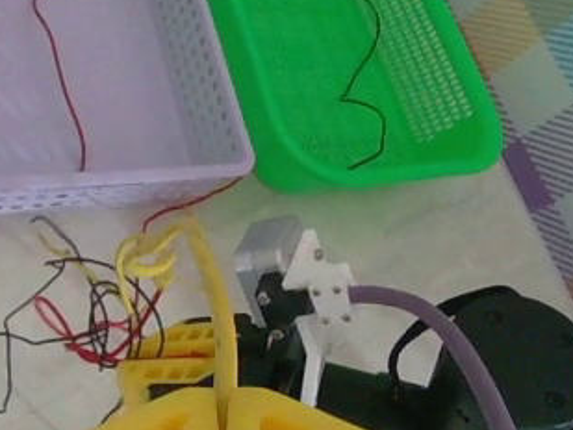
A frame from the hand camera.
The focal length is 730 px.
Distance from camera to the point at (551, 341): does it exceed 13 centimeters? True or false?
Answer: True.
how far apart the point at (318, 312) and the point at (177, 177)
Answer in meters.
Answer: Roughly 0.231 meters.
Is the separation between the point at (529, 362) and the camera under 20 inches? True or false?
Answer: True.
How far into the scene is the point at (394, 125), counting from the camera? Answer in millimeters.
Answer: Roughly 775 millimeters.
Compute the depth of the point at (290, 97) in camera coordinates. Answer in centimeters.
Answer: Roughly 72.1 centimeters.
